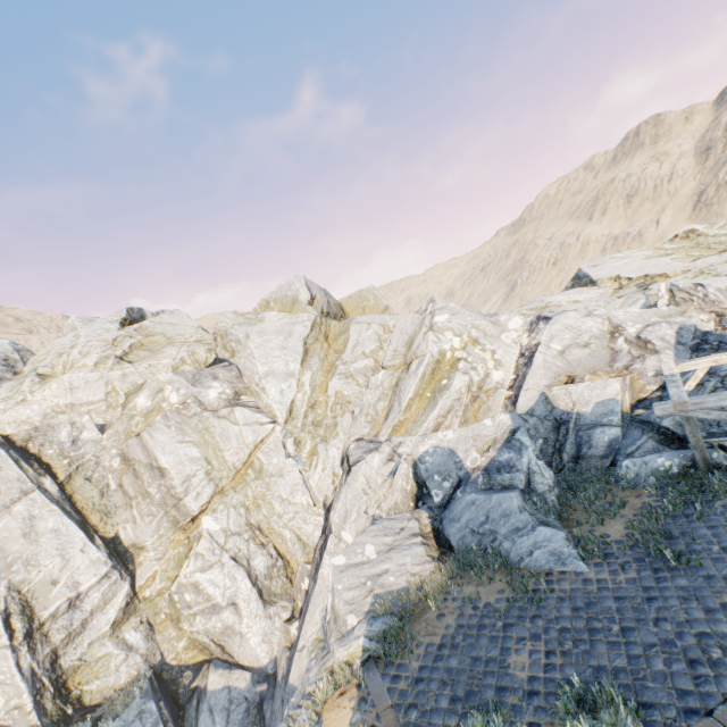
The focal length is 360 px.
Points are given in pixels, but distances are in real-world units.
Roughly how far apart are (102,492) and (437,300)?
19.8 m

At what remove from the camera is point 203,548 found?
53.5ft

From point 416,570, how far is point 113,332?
23913mm

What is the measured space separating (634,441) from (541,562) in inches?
220

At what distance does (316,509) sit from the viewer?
661 inches

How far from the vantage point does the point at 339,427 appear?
18406mm

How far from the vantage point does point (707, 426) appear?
10297 mm

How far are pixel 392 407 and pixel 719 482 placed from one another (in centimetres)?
1067

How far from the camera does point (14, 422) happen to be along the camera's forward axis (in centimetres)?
1908

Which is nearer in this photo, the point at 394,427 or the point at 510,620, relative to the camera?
the point at 510,620

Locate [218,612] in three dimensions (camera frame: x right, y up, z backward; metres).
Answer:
(-6.18, -10.64, -15.51)

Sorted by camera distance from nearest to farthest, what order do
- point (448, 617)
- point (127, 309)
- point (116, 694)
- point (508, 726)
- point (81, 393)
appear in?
point (508, 726) < point (448, 617) < point (116, 694) < point (81, 393) < point (127, 309)

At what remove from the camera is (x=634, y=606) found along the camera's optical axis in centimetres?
657

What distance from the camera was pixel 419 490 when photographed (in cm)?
1300

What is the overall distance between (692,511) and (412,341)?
1195 centimetres

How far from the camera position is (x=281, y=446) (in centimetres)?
1792

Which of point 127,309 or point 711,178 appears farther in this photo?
point 711,178

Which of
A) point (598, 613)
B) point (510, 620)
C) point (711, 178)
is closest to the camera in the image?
point (598, 613)

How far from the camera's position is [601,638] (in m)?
6.21

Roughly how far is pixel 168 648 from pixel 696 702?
19.1 m

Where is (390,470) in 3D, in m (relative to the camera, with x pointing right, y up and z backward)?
(1.04, -4.20, -14.22)

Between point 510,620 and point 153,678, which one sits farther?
point 153,678

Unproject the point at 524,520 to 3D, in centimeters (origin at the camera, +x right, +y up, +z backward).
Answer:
(417, -408, -943)
